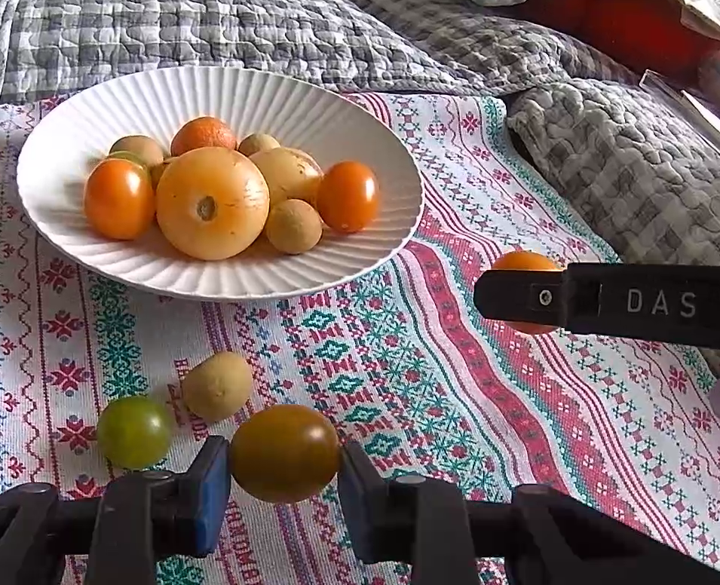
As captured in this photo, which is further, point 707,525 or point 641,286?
point 707,525

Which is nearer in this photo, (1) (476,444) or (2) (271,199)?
(1) (476,444)

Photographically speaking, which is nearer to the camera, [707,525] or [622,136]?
[707,525]

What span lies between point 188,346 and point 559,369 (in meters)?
0.185

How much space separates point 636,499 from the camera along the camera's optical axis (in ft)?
0.768

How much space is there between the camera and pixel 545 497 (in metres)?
0.097

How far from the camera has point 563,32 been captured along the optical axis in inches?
22.91

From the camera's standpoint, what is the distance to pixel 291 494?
0.466 feet

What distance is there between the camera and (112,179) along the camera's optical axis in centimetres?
21.8

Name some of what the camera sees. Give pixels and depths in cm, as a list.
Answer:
- white ribbed bowl [375, 130]: 33.1 cm
- green tomato [133, 432]: 18.0 cm
- small tan fruit [217, 385]: 20.4 cm
- grey checked quilt [73, 11]: 35.0 cm
- dark olive-brown tomato [284, 452]: 14.1 cm

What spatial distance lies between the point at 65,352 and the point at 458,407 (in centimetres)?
17.4

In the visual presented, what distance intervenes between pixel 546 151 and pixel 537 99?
5.1 cm

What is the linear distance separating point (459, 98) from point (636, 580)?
1.354 ft

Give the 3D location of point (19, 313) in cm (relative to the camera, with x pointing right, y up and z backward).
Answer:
(-15.2, -0.8, -21.9)

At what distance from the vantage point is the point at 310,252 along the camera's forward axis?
10.33 inches

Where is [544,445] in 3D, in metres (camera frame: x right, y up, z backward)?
(0.085, -0.068, -0.240)

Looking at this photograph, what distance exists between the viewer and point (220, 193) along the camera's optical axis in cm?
22.9

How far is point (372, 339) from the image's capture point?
26.5 centimetres
